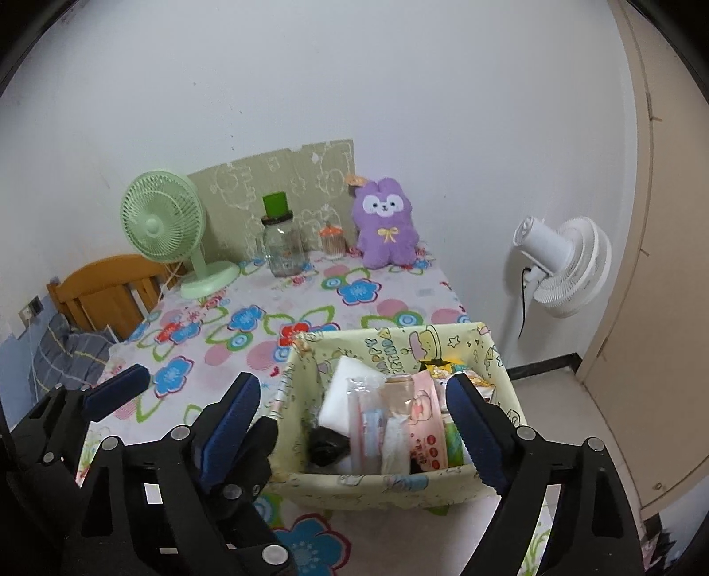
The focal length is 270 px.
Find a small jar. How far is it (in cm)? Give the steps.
Location: (333, 239)
Edges: (329, 224), (337, 257)
Size in the image = √((337 − 329)² + (257 − 224)²) = 34 px
Physical size ≈ 8.2 cm
Depth = focal length × physical size ÷ size in the image = 270 × 8.2 ÷ 34 = 65.1 cm
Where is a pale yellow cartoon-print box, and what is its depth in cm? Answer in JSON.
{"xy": [385, 483], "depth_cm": 14.1}
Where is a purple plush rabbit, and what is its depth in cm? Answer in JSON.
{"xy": [387, 231], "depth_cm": 56.1}
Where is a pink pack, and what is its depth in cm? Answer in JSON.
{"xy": [422, 425], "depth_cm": 19.5}
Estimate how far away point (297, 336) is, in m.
0.268
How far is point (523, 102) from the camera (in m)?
0.473
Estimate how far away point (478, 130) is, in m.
0.539
